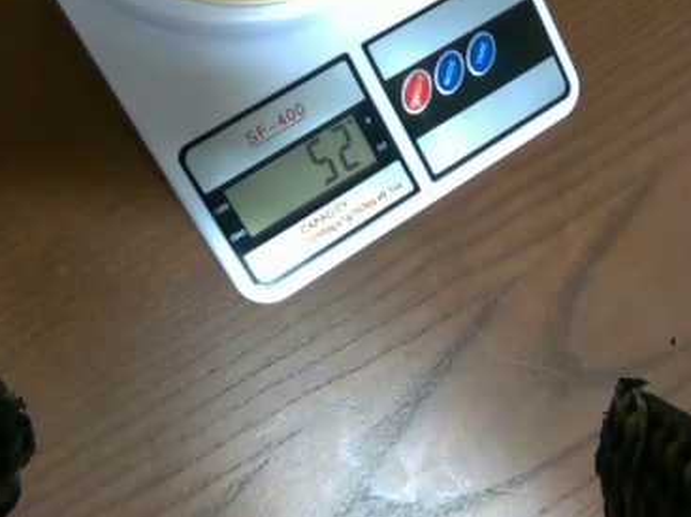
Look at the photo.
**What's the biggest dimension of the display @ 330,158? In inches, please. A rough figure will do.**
2

